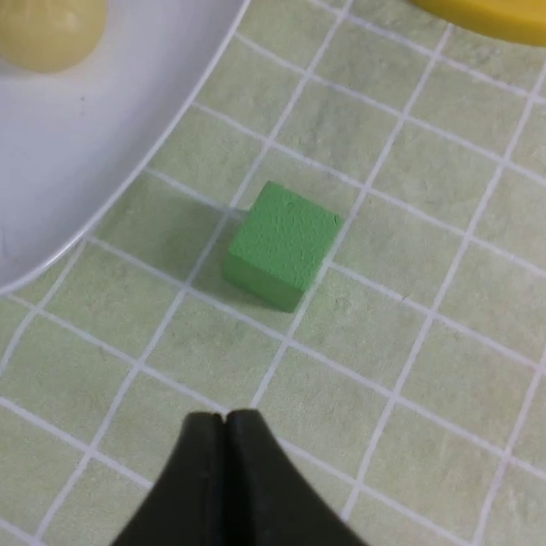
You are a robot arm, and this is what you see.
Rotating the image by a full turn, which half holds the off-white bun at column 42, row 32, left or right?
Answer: left
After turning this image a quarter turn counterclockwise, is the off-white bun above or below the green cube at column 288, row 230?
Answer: below
